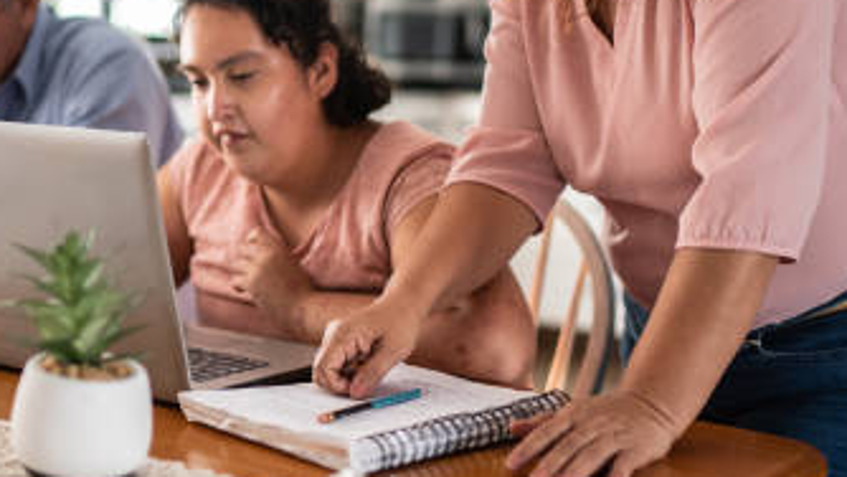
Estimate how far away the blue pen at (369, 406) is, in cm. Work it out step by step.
Edges: (316, 419), (422, 391)
Physical size across the view ~ 9.4 cm
Apparent size = sqrt((422 - 316)**2 + (419 - 391)**2) = 110 px
Focal length ~ 1340 px
Distance from the camera = focal length * physical size / apparent size = 1340 * 9.4 / 110 = 114.5 cm
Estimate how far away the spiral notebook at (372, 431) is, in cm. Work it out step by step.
Edges: (220, 431), (565, 392)
Physical size across the view ~ 28.8 cm
Apparent size = sqrt((565 - 220)**2 + (431 - 392)**2) = 347 px
Distance from the camera = focal length * physical size / apparent size = 1340 * 28.8 / 347 = 111.2 cm
